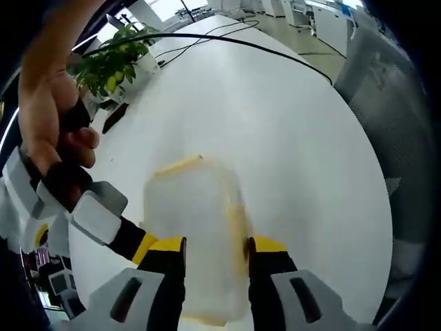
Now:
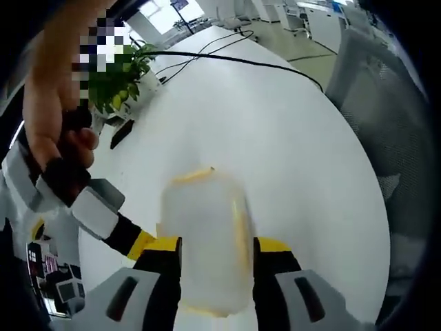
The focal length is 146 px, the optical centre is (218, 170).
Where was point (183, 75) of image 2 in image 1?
[183, 59]
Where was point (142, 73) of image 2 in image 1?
[140, 55]
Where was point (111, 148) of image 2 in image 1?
[103, 133]
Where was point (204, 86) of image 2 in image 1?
[203, 71]
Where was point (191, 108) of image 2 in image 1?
[188, 92]
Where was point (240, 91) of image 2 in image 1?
[242, 77]
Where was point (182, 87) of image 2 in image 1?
[180, 71]
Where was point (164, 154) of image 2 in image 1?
[155, 139]
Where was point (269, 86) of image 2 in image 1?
[273, 75]
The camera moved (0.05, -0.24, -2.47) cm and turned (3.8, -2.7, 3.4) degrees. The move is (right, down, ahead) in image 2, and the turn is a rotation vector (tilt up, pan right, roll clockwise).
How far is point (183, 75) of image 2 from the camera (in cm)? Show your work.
Match in image 1: (183, 59)
Lens distortion: too large to triangulate
Estimated depth ≈ 50.3 cm
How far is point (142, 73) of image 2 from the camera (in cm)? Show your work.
Match in image 1: (140, 55)
Lens distortion: too large to triangulate
Estimated depth ≈ 44.3 cm
